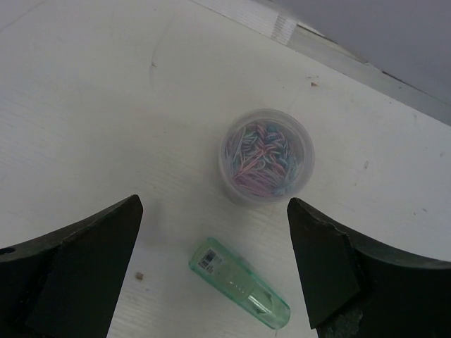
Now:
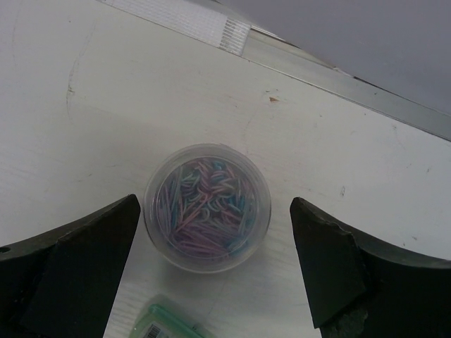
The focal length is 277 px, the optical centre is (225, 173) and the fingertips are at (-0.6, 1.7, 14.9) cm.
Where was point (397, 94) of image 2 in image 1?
[420, 90]
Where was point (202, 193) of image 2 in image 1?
[258, 149]
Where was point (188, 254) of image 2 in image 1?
[245, 193]
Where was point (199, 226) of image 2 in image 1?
[255, 173]
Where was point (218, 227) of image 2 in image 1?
[270, 175]
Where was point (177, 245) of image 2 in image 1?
[237, 186]
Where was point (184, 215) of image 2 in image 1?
[244, 165]
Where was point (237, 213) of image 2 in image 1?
[285, 166]
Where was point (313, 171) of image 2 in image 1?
[343, 146]
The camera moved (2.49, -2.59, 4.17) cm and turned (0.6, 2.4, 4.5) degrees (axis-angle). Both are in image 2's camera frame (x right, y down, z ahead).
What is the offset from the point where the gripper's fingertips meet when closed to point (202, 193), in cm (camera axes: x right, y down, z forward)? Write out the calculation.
Match in image 1: (258, 149)
Lens distortion: small
With the camera's turn undone = (258, 149) rotated by (-0.6, -2.4, -4.5) degrees = (244, 150)
Disparity in y = 150 - 193 = -43 px
Pixels from centre = 150 - 173 = -23 px
Depth = (focal length · move down - pixels from centre · move ahead) / disparity = (277 · (-2.59) - (-23) · 4.17) / (-43) = (-717.43 - (-95.91)) / (-43) = -621.52 / (-43) = 14.5 cm
Right of the camera = (x - centre x) · depth / focal length = (202 - 225) · 14.5 / 277 = -1.2 cm
Down from the camera = (y - centre y) · depth / focal length = (193 - 173) · 14.5 / 277 = 1.0 cm
From the fingertips = (right, down, depth) - fingertips = (-1.2, 1.0, 14.5) - (-0.6, 1.7, 14.9) = (-0.6, -0.7, -0.4) cm
Between the fingers? yes
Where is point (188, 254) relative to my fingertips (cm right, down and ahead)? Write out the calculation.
Match in image 1: (245, 193)
Lens distortion: small
With the camera's turn undone = (245, 193) rotated by (-0.6, -2.4, -4.5) degrees = (235, 195)
Disparity in y = 195 - 254 = -59 px
Pixels from centre = 195 - 173 = 22 px
Depth = (focal length · move down - pixels from centre · move ahead) / disparity = (277 · (-2.59) - 22 · 4.17) / (-59) = (-717.43 - 91.74) / (-59) = -809.17 / (-59) = 13.7 cm
Right of the camera = (x - centre x) · depth / focal length = (188 - 225) · 13.7 / 277 = -1.8 cm
Down from the camera = (y - centre y) · depth / focal length = (254 - 173) · 13.7 / 277 = 4.0 cm
From the fingertips = (right, down, depth) - fingertips = (-1.8, 4.0, 13.7) - (-0.6, 1.7, 14.9) = (-1.2, 2.3, -1.2) cm
Between the fingers? maybe
